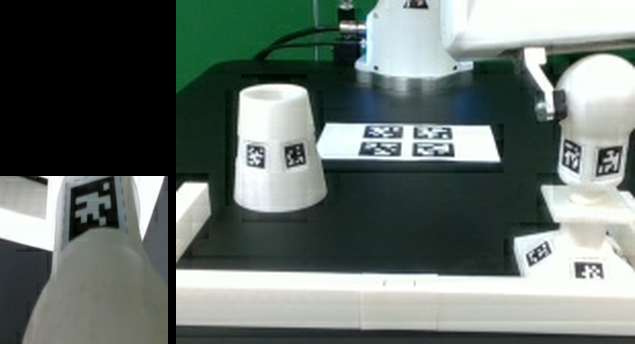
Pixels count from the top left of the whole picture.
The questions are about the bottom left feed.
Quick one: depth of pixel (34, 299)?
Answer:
11 inches
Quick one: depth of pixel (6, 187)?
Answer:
7 inches
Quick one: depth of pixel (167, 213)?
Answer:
8 inches
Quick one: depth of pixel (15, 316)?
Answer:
11 inches
